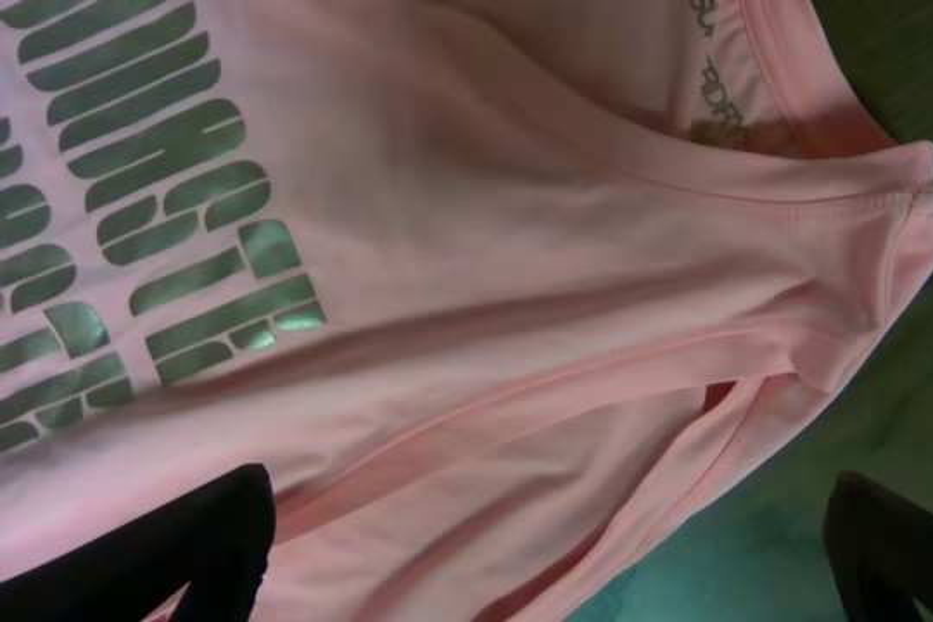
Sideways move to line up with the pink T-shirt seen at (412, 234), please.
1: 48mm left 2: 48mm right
1: 48mm left
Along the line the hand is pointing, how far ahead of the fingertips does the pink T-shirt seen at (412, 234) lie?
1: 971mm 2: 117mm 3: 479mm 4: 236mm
2: 117mm
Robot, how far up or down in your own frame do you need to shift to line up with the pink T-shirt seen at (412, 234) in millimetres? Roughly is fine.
14mm up.
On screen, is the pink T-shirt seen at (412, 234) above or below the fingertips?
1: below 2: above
2: above
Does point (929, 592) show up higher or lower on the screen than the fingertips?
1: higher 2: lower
2: lower
